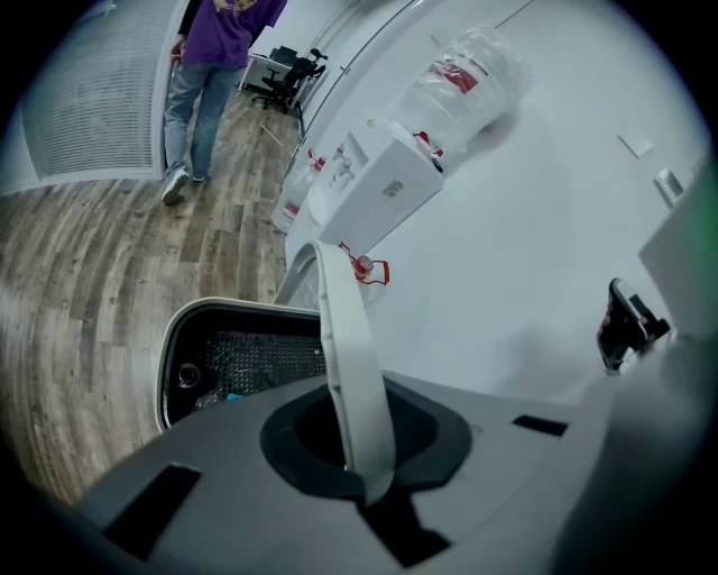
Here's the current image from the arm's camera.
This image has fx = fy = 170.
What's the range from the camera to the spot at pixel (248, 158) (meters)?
about 1.140 m
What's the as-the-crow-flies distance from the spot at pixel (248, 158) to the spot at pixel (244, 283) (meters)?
about 1.248 m
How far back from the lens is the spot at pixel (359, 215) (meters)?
about 0.571 m
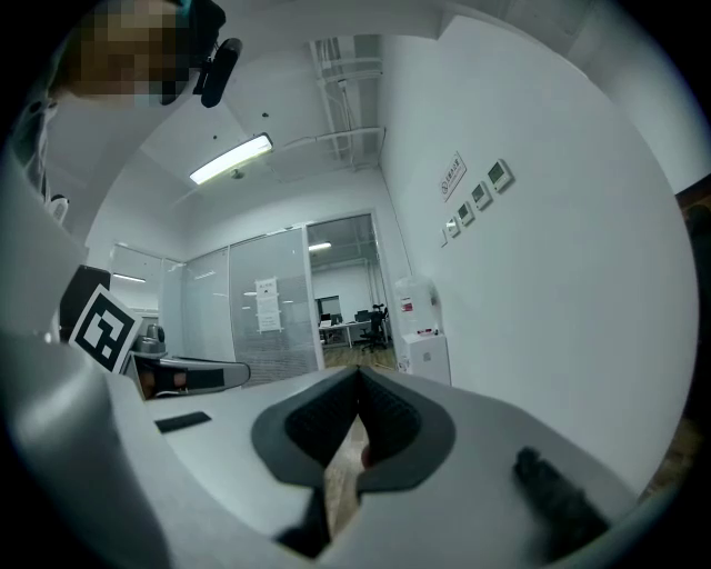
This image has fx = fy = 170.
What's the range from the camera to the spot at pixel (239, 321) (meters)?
about 2.019 m
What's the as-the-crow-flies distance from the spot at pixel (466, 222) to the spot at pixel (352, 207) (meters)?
about 1.730 m
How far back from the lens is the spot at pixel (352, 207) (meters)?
about 2.122 m
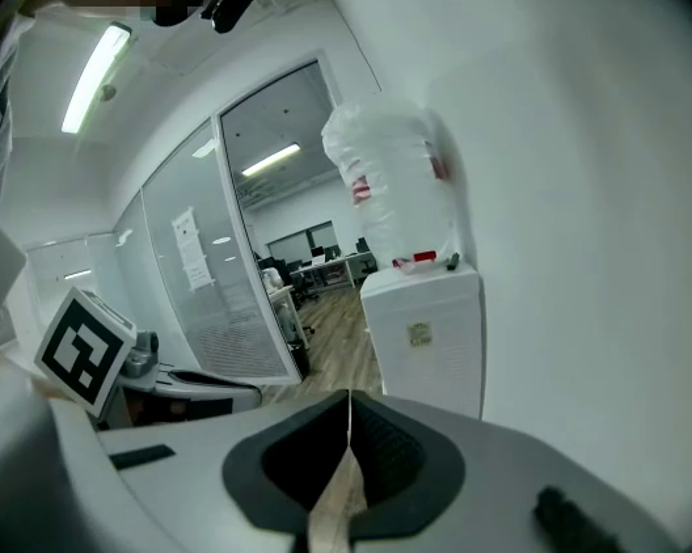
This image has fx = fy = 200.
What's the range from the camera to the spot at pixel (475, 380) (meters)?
about 0.436 m
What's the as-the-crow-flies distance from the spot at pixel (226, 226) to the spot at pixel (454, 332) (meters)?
about 1.596 m
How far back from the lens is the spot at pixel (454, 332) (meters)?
about 0.426 m
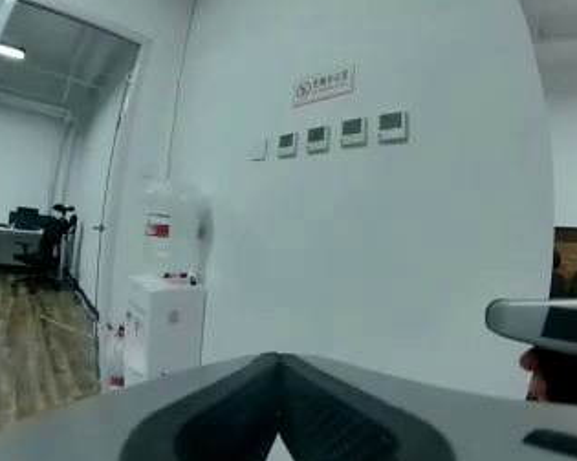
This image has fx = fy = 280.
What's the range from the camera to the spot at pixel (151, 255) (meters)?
about 1.150 m
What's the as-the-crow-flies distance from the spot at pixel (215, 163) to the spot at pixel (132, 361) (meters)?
about 1.031 m
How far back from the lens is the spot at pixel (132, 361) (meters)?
about 1.128 m
